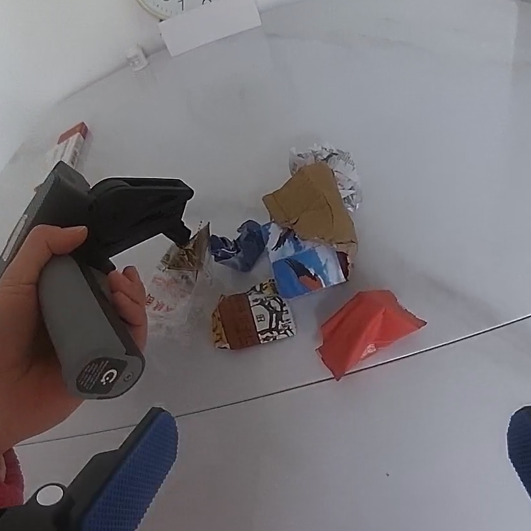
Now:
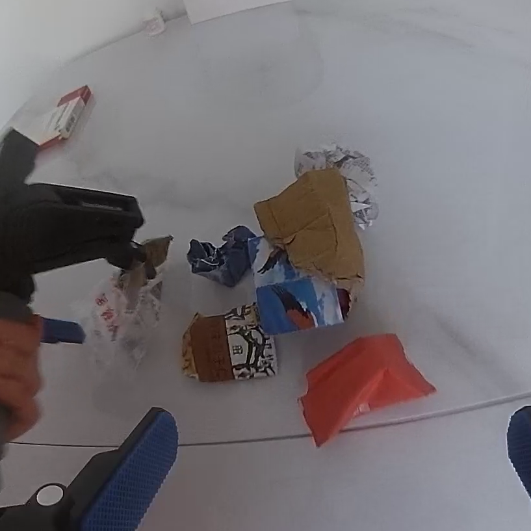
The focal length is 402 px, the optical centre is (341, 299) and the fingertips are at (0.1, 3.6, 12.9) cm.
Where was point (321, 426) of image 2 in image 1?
[336, 363]
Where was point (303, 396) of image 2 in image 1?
[319, 347]
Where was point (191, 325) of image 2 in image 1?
[219, 304]
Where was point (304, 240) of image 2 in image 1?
[307, 219]
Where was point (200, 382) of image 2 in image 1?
[231, 350]
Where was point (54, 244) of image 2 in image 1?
[124, 225]
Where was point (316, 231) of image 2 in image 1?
[316, 211]
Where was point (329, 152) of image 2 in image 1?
[316, 152]
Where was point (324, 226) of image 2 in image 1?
[321, 206]
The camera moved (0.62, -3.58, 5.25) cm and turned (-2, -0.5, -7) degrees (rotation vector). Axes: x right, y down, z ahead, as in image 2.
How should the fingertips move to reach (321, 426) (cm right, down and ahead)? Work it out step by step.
Same point in image 1: (336, 363)
Lens distortion: small
Corrected for the turn = (336, 363) rotated by (2, 0.5, 7) degrees = (333, 348)
Shift in y = 348 − 426 = -78 px
Pixels from centre = 348 − 299 = 49 px
Depth = (focal length × move down − pixels from centre × move ahead) ÷ shift = (402 × (-3.58) − 49 × 5.25) ÷ (-78) = (-1439.16 − 257.25) ÷ (-78) = -1696.41 ÷ (-78) = 21.7 cm
Right of the camera ≈ -1.1 cm
Down from the camera ≈ 7.1 cm
Offset = (right, down, depth) − fingertips = (-1.1, 7.1, 21.7) − (0.1, 3.6, 12.9) = (-1.2, 3.5, 8.8) cm
Between the fingers? no
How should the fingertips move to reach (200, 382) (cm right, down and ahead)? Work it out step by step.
Same point in image 1: (231, 350)
Lens distortion: small
Corrected for the turn = (231, 350) rotated by (2, 0.5, 7) degrees = (231, 322)
Shift in y = 322 − 382 = -60 px
Pixels from centre = 322 − 299 = 23 px
Depth = (focal length × move down − pixels from centre × move ahead) ÷ shift = (402 × (-3.58) − 23 × 5.25) ÷ (-60) = (-1439.16 − 120.75) ÷ (-60) = -1559.91 ÷ (-60) = 26.0 cm
Right of the camera ≈ -9.7 cm
Down from the camera ≈ 5.7 cm
Offset = (right, down, depth) − fingertips = (-9.7, 5.7, 26.0) − (0.1, 3.6, 12.9) = (-9.8, 2.1, 13.1) cm
Between the fingers? no
